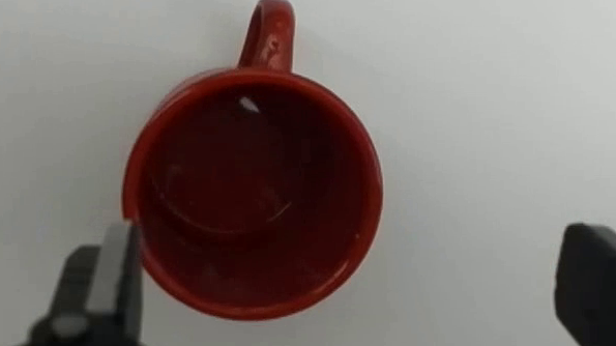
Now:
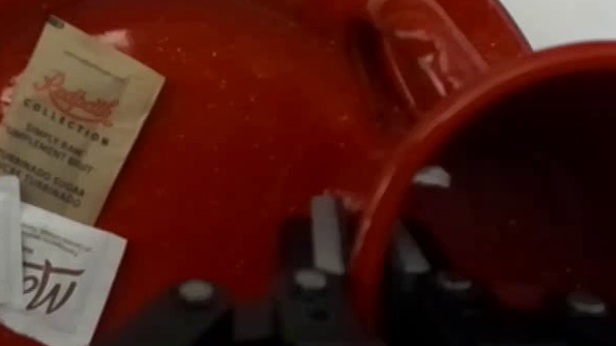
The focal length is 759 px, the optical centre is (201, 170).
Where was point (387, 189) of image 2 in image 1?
moved
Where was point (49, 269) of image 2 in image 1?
out of view
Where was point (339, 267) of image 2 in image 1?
on the gripper
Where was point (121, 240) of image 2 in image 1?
out of view
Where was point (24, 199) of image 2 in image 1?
out of view
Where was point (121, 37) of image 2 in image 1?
out of view
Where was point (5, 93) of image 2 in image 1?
out of view
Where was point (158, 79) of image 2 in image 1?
out of view
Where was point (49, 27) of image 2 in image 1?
out of view
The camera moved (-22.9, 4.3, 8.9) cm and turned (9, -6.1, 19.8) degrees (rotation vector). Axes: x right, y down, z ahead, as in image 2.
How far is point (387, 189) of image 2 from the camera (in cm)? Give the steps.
In image 1: it moved, so can't triangulate
Depth ≈ 14.0 cm
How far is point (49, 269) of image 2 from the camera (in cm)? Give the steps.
In image 1: out of view, so can't triangulate
Depth ≈ 24.5 cm
